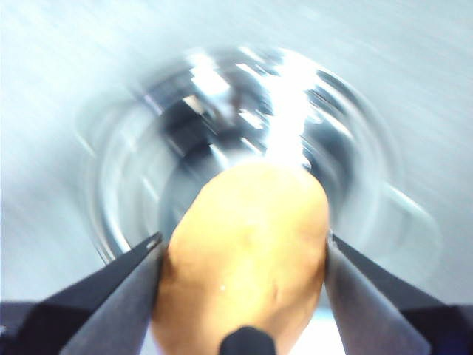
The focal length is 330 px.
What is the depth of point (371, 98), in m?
0.429
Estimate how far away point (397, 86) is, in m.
0.434
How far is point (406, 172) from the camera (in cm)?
39.1
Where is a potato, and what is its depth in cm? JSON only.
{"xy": [244, 262], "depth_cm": 9.9}
